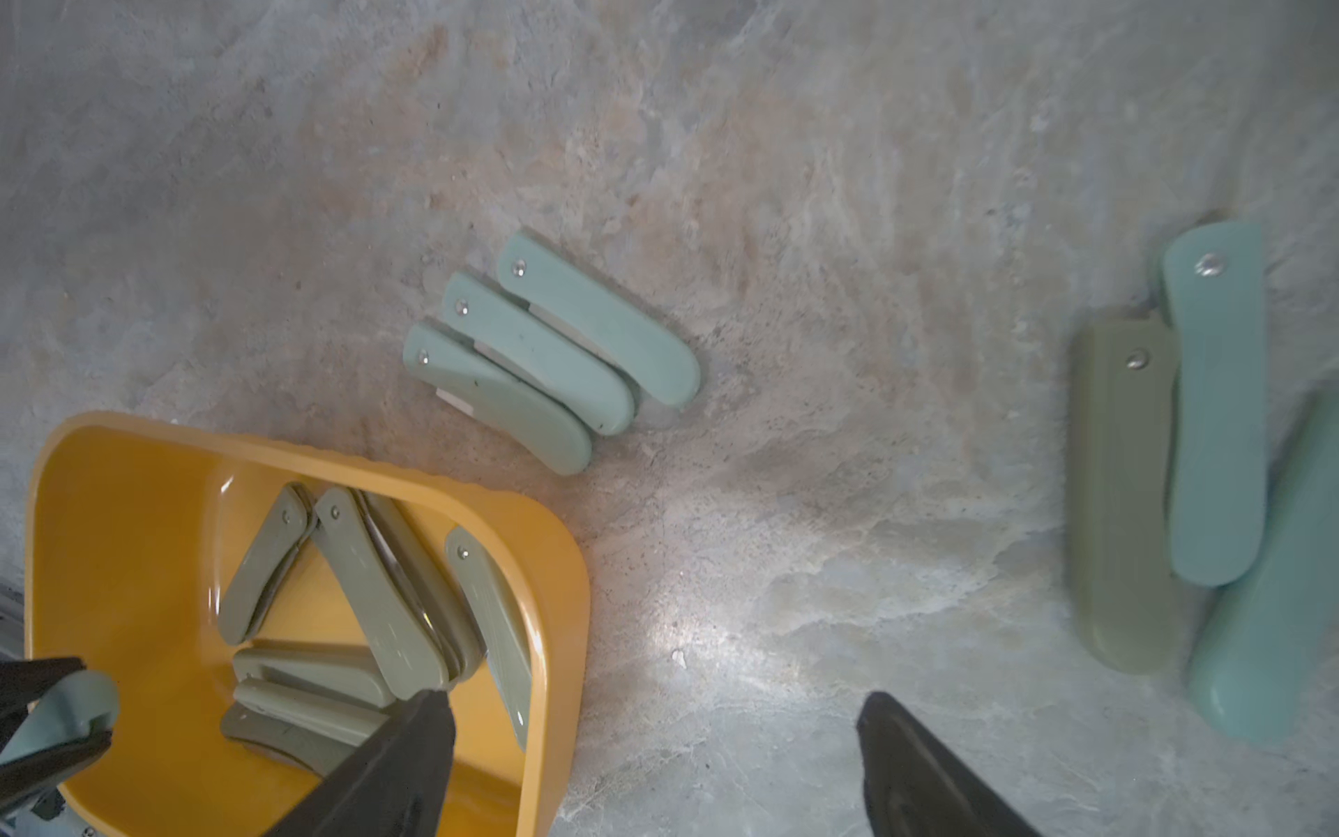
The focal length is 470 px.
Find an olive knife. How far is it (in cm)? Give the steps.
Pixel: (1124, 492)
Edge pixels: (1116, 668), (1124, 318)
Size in pixels = sqrt((1124 - 1116)^2 + (668 - 318)^2) = 350 px
True size ≈ 10.0 cm
Depth = focal length * true size / size in pixels = 470 * 10.0 / 350 = 13.4 cm
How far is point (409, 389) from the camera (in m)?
0.226
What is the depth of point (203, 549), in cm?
25.4
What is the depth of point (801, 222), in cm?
17.3
